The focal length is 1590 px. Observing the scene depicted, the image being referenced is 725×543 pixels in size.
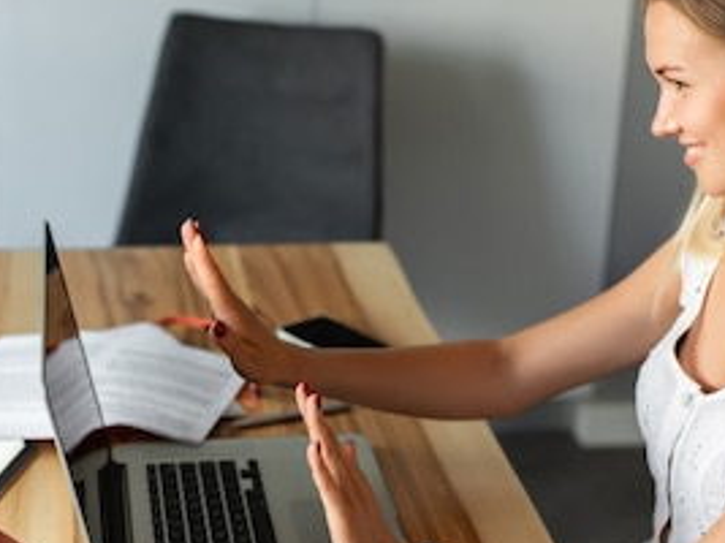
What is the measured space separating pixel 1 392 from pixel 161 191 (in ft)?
3.93

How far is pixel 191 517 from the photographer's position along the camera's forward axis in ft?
4.69

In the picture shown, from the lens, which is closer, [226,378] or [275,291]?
[226,378]

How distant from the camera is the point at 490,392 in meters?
1.68

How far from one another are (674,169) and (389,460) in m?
1.82

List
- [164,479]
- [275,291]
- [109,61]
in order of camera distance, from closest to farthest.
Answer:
[164,479], [275,291], [109,61]

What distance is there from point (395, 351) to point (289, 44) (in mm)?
1276

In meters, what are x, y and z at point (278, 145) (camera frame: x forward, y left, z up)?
(2.83, 0.15, 0.22)

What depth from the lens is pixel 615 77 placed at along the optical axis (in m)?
3.10

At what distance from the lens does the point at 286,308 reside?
1980mm

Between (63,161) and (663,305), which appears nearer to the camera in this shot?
(663,305)

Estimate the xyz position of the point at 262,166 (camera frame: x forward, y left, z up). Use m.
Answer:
(2.82, 0.18, 0.19)

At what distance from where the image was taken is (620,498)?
3145 millimetres

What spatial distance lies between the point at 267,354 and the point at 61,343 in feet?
1.08

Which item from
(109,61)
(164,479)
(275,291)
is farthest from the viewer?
(109,61)

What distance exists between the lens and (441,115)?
3.10 metres

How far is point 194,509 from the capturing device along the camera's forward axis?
1443 mm

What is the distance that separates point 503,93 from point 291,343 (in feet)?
4.97

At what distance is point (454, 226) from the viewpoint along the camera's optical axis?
3183 mm

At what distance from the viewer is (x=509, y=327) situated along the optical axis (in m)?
3.25

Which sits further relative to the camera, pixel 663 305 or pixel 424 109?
pixel 424 109

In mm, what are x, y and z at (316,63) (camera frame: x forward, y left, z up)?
(2838, 82, 370)

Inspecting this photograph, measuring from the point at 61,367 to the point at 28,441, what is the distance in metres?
0.29
